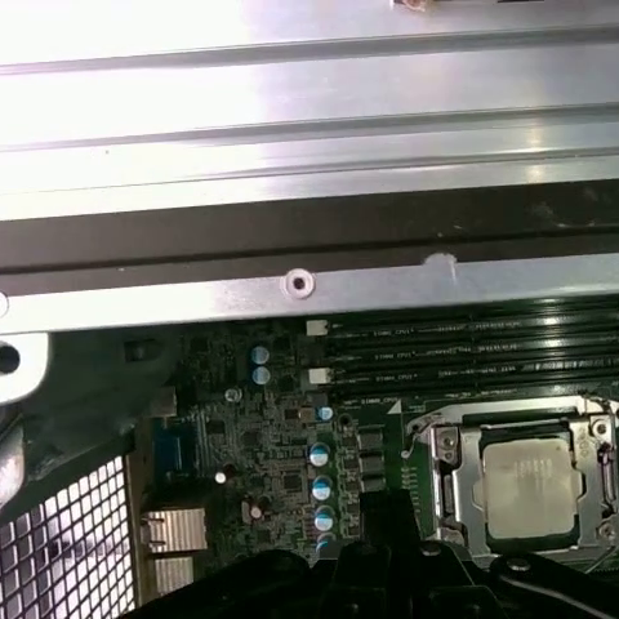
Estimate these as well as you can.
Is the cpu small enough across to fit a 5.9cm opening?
Yes.
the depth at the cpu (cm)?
22.4cm.
